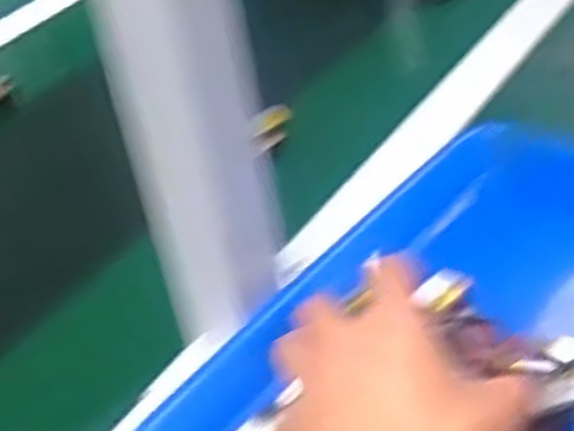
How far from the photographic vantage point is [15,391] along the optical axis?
0.578 meters

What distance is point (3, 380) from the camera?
576 mm

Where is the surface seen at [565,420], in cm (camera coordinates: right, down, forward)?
(12.5, 9.2, 43.8)

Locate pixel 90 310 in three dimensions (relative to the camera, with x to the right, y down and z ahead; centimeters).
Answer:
(-11.6, 5.7, 61.0)

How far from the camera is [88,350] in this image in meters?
0.605

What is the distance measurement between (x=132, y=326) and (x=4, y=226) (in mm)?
274

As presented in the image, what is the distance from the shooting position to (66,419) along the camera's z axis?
0.589 m

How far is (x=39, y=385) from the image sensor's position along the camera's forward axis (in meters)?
0.586

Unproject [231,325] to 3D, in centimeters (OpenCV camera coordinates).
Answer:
(-2.7, 5.5, 50.5)

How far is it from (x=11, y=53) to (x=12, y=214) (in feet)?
0.438

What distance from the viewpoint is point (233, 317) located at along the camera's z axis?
0.503 metres

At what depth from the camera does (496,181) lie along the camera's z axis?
61.2 cm

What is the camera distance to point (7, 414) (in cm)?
57.2

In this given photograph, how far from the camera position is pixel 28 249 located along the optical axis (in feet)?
2.812
